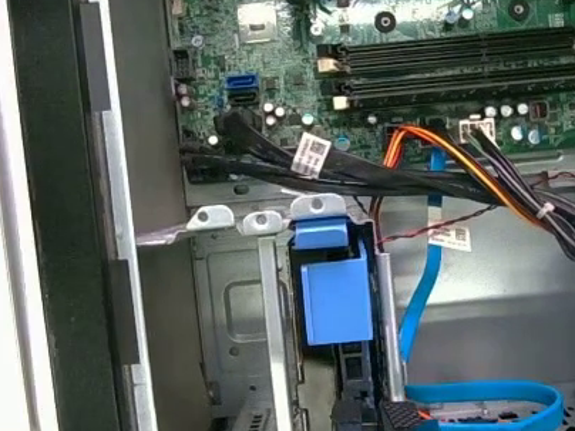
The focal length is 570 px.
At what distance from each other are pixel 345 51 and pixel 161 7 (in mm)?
102

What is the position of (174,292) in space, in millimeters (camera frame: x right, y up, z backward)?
(-56, -39, -291)

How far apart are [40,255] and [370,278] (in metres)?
0.100

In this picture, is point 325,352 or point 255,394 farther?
point 255,394

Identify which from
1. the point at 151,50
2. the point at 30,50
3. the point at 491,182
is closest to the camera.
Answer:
the point at 30,50

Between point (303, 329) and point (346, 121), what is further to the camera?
point (346, 121)

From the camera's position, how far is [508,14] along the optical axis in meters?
0.305

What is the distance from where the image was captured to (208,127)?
1.048ft

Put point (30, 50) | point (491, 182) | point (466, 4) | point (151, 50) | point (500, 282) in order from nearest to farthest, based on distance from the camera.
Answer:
1. point (30, 50)
2. point (491, 182)
3. point (151, 50)
4. point (466, 4)
5. point (500, 282)

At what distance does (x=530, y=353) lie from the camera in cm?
33.0

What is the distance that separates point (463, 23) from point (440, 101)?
0.048 meters

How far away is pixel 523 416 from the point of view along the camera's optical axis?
31.5 cm

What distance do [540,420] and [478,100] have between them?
187 millimetres

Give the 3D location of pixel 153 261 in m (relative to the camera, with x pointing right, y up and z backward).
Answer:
(-0.060, -0.020, -0.260)

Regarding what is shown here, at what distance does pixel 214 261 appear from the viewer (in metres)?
0.338

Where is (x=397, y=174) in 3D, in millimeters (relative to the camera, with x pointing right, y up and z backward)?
(50, 19, -254)

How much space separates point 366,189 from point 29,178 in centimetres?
14.4

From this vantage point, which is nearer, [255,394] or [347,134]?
[347,134]

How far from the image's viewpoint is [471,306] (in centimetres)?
33.2

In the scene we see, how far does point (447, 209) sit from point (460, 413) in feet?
0.412

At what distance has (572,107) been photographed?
11.99 inches

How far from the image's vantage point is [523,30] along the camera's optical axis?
301 mm

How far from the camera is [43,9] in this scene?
0.541 feet
